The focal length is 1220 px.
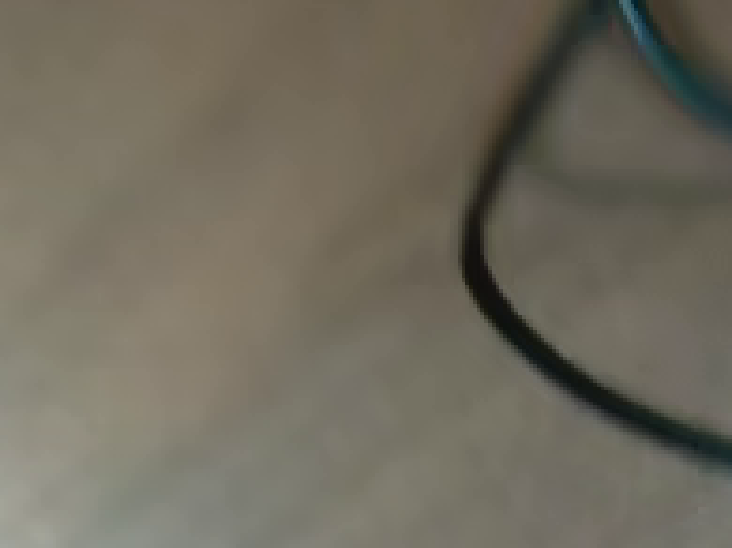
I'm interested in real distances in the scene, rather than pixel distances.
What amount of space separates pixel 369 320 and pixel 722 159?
0.08 metres

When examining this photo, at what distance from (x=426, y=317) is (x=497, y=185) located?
0.108ft

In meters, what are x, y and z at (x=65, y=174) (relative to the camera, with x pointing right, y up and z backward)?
(-0.073, 0.025, -0.293)

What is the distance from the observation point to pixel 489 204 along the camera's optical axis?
28.5 cm

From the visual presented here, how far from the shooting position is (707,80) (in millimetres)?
283

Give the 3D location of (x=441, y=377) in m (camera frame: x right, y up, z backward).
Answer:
(0.016, -0.024, -0.285)

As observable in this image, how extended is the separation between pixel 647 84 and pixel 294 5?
7.9cm

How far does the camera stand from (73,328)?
291 mm

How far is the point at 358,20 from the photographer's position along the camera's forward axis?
289 mm

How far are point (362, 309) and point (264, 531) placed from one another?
0.186 feet

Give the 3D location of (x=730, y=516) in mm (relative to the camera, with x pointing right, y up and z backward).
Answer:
(75, -52, -280)

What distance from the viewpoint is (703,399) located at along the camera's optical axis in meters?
0.28

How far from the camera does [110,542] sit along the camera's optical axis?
0.949ft

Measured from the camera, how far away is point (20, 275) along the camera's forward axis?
29.3cm

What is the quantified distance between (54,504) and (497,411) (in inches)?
4.24

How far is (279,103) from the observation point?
0.29 m

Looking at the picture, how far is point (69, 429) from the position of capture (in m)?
0.29

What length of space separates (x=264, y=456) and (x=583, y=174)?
9.4 centimetres
